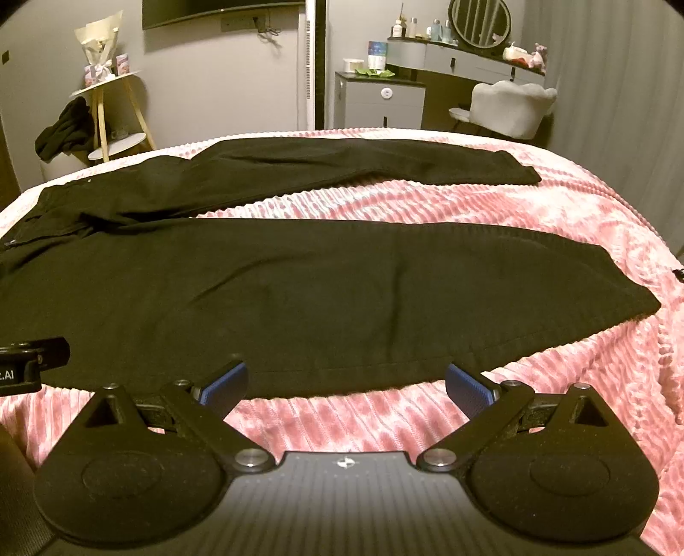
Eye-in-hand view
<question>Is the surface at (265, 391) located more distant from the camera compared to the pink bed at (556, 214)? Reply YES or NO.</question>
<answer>NO.</answer>
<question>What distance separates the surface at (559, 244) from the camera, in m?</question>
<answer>0.355 m.</answer>
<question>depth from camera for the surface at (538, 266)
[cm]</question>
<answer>32.0 cm.</answer>
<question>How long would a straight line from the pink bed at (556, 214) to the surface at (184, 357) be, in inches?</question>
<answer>20.6 in.</answer>
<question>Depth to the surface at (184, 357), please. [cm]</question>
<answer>22.1 cm.</answer>
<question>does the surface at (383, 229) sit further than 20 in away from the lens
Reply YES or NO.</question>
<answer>NO.</answer>
